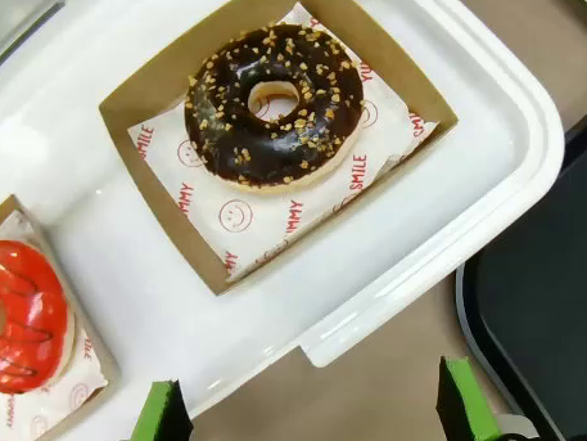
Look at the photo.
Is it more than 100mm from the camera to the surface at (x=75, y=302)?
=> Yes.
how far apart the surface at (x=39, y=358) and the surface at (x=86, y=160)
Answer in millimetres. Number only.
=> 125
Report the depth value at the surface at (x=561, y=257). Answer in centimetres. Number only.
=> 22.3
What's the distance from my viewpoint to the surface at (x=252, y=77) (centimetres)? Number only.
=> 22.8
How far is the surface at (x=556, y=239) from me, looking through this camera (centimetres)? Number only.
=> 22.5
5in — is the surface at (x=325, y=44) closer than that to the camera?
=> No.
